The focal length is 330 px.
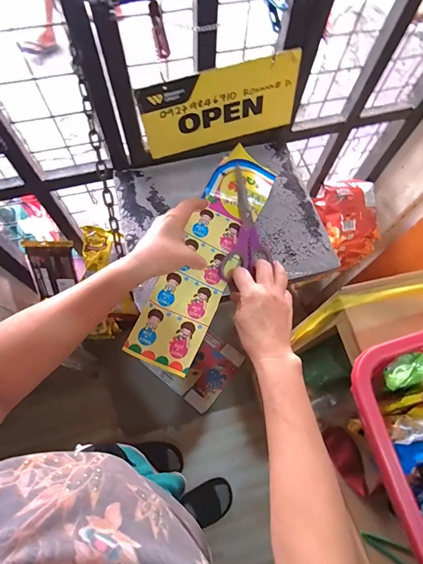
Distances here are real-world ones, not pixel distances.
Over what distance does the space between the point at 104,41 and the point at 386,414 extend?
0.530m

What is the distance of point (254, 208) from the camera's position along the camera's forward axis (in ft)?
1.677

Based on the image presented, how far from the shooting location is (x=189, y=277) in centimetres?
46.5

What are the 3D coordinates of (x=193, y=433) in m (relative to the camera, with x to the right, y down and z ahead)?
(-0.066, 0.559, 1.235)

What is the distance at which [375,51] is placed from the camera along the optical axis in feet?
1.607

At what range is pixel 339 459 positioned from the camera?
758 mm

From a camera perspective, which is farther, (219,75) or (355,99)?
(355,99)

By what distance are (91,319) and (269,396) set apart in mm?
215

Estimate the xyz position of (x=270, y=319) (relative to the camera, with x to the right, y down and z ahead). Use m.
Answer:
(0.069, 0.044, 0.393)

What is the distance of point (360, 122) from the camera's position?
0.611 metres

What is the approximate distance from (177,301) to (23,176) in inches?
12.07

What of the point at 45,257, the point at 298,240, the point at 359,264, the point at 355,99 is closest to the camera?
the point at 298,240

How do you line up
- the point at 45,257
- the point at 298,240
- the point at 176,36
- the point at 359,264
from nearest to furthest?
the point at 176,36, the point at 298,240, the point at 45,257, the point at 359,264

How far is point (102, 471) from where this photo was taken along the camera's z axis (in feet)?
0.888

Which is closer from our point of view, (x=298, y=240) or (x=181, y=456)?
(x=298, y=240)

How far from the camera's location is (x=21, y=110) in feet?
1.444

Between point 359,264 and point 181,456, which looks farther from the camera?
point 181,456

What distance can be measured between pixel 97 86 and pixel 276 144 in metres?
0.303

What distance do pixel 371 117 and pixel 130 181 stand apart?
45.5 cm

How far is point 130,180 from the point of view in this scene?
0.535m

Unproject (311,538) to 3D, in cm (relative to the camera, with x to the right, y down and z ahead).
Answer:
(8.3, 21.5, 28.1)

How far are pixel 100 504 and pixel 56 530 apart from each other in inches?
1.37

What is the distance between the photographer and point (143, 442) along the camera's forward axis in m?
1.196
